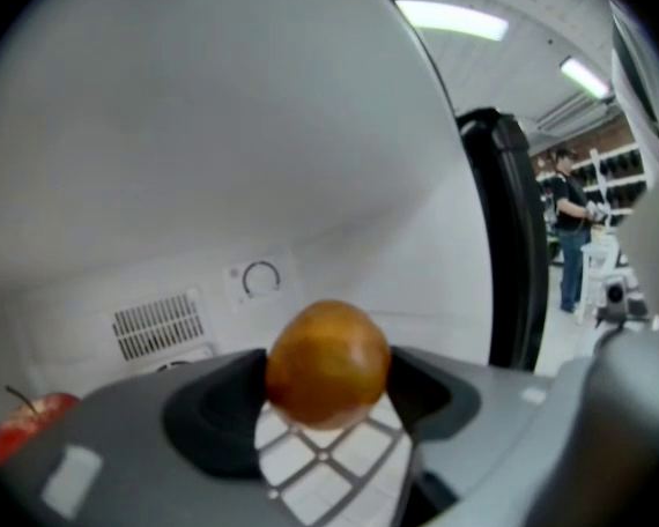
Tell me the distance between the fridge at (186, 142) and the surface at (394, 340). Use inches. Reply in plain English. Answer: Around 7.2 inches, point to point.
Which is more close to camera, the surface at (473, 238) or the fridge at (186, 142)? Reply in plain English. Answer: The closer one is the fridge at (186, 142).
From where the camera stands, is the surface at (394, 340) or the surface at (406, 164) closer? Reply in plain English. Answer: Going with the surface at (406, 164).
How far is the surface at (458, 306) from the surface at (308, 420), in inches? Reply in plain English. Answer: It comes to 4.6 inches.
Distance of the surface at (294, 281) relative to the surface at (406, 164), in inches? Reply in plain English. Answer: About 7.2 inches.
